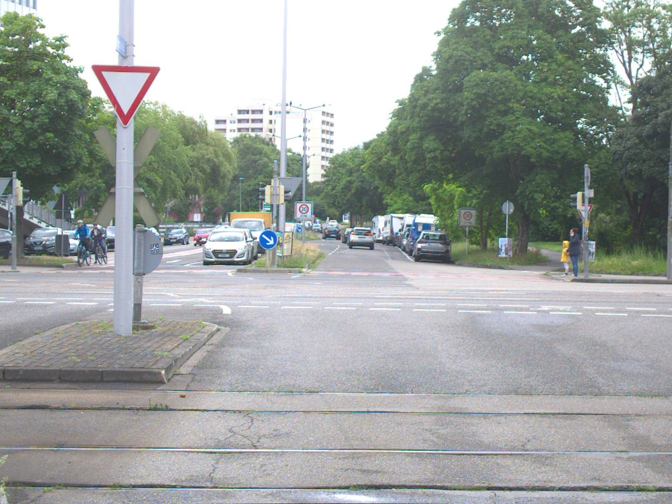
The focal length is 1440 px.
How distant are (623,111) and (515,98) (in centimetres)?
508

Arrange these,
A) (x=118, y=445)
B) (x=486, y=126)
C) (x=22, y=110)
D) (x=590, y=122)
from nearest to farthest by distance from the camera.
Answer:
(x=118, y=445), (x=22, y=110), (x=486, y=126), (x=590, y=122)

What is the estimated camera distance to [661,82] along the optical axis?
204 ft

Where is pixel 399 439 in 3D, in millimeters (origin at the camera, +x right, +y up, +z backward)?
(459, -1353, -10490)

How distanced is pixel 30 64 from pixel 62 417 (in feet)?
143

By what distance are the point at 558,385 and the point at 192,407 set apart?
3.84 m

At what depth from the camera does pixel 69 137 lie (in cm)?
5116

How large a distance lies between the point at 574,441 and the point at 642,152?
171ft

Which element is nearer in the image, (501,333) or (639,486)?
(639,486)

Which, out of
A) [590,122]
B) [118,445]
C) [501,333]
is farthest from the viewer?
[590,122]

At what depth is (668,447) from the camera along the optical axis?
10359 millimetres

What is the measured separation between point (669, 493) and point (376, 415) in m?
3.66

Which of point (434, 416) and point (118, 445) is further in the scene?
point (434, 416)

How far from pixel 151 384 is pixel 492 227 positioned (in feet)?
218

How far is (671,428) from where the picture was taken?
37.0 feet

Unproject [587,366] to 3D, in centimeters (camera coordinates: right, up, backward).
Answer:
(267, -121, -1529)

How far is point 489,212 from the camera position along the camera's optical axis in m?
76.6

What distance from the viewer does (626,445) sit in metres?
10.3

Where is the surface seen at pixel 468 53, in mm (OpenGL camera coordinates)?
(6106, 9044, -66218)

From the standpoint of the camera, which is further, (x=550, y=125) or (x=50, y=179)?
(x=550, y=125)

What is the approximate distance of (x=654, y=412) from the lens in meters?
12.3

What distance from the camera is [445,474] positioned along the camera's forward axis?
354 inches

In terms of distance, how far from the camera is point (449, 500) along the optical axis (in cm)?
808
